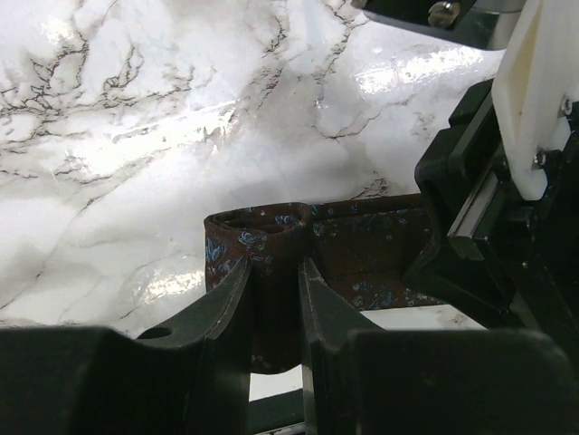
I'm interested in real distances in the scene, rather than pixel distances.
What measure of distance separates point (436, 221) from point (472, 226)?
0.034 meters

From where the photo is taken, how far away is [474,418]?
0.029m

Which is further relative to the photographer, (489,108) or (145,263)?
(145,263)

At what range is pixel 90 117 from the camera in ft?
0.619

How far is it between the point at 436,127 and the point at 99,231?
0.201 meters

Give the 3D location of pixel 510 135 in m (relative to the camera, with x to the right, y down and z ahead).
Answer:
(0.051, -0.020, 0.081)

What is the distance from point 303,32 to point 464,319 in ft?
0.646

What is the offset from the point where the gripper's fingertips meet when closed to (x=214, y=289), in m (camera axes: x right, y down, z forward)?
(-0.017, 0.002, -0.043)

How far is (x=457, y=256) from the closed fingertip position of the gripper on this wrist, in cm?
7.7

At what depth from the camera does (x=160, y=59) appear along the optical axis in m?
0.186

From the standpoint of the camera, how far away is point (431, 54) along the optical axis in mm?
195

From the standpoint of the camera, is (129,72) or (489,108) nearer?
(489,108)

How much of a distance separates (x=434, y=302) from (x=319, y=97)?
138mm

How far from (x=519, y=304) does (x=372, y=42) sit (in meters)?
0.151

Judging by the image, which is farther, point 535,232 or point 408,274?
point 408,274

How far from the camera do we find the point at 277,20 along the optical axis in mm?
187

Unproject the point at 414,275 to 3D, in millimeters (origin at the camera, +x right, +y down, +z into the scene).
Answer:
(65, 29, 188)

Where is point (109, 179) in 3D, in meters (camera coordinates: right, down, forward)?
(-0.101, -0.023, 0.195)

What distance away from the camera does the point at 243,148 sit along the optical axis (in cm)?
19.7

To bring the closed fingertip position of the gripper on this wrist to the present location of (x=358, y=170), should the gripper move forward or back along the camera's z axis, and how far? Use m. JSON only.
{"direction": "forward", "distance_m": 0.054}

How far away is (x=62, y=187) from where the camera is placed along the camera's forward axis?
19.4 cm

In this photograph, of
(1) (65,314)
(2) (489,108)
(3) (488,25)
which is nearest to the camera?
(3) (488,25)

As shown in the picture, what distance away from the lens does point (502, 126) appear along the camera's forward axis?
0.270ft

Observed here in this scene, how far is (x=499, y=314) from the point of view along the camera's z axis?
152 mm

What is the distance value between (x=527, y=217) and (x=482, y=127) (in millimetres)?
32

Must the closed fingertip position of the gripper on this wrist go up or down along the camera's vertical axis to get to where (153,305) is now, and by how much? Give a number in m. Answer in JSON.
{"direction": "down", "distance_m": 0.031}

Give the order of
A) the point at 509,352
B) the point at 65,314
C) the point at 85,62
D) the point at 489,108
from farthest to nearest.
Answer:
1. the point at 65,314
2. the point at 85,62
3. the point at 489,108
4. the point at 509,352
